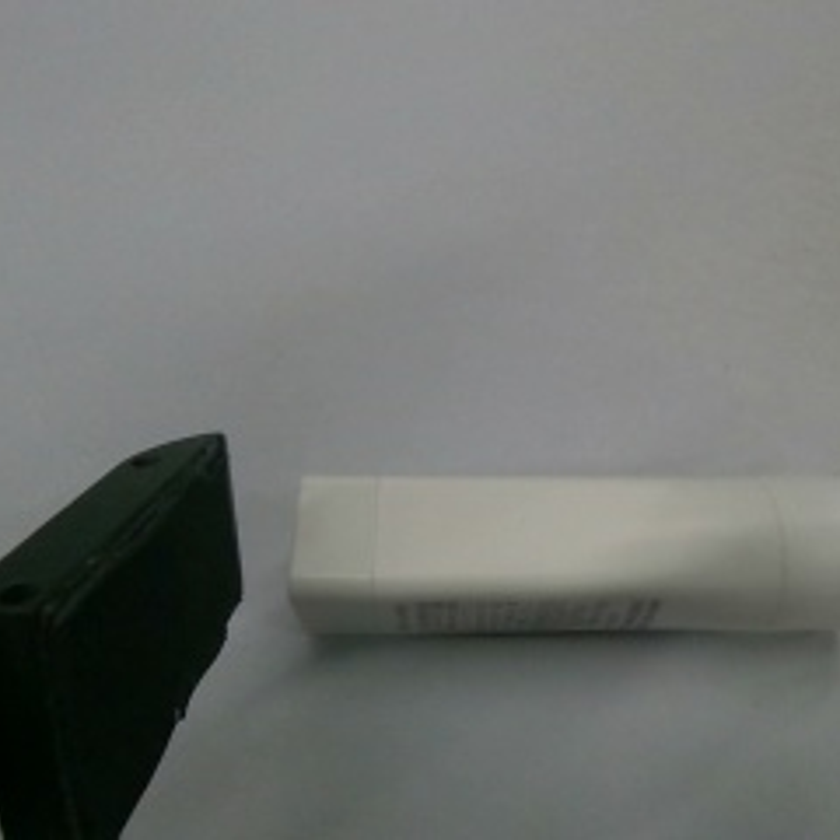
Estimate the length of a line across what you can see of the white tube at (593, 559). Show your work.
Real size ≈ 2.4 cm
Edge pixels: (593, 477), (593, 628)
Apparent size = 628 − 477 = 151 px
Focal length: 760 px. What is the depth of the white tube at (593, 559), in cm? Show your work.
Depth = focal length × real size / apparent size = 760 × 2.4 / 151 = 12.1 cm
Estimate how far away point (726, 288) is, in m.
0.171
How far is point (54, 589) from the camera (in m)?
0.061
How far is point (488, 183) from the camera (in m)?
0.184
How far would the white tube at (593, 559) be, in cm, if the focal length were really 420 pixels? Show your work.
Depth = focal length × real size / apparent size = 420 × 2.4 / 151 = 6.7 cm
